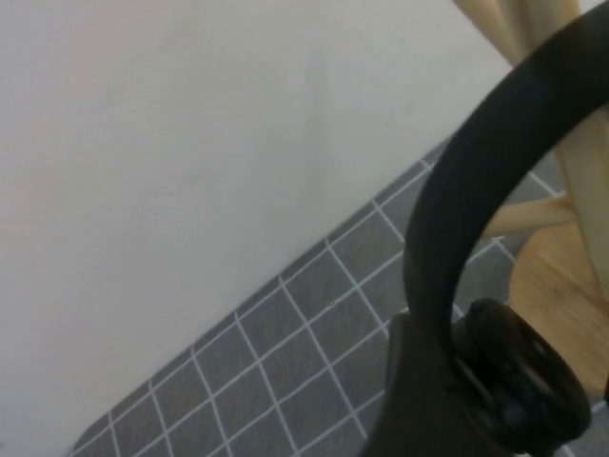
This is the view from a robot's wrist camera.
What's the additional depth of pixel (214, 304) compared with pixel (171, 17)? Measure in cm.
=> 18.4
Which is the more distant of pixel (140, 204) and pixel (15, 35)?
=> pixel (140, 204)
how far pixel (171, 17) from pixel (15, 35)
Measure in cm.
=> 7.8
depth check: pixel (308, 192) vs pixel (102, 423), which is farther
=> pixel (102, 423)
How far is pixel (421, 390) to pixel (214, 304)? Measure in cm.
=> 42.6
